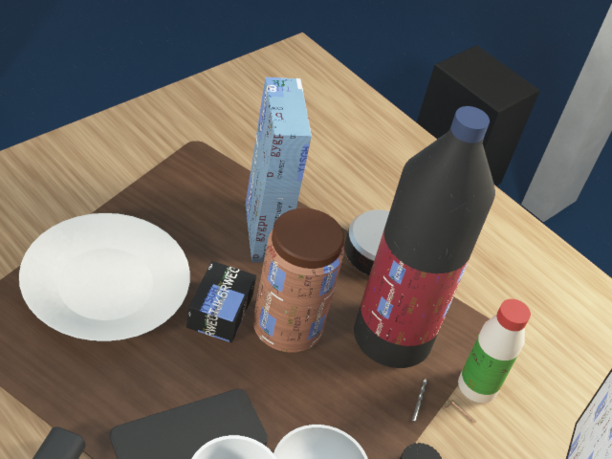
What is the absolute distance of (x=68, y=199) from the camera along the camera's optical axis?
43.80 inches

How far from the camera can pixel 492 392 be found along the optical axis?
39.04 inches

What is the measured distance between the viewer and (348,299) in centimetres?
107.2

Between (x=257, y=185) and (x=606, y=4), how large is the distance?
8.739 ft

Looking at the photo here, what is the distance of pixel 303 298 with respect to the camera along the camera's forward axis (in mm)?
938

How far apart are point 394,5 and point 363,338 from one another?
2.303 m

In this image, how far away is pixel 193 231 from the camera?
1106mm

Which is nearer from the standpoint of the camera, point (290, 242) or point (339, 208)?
point (290, 242)

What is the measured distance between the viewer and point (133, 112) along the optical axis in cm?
123.4

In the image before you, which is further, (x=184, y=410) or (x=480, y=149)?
(x=184, y=410)

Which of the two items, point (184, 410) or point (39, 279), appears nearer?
point (184, 410)

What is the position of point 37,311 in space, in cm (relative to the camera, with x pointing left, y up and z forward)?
(27.2, -8.3, 97.2)

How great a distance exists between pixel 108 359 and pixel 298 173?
0.271 m

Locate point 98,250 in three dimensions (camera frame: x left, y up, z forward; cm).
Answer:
(22.9, -2.3, 106.0)

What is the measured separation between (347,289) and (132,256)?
9.57 inches

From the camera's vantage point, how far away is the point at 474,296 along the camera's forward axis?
1.107 metres

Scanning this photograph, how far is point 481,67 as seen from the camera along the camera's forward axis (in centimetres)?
240.3
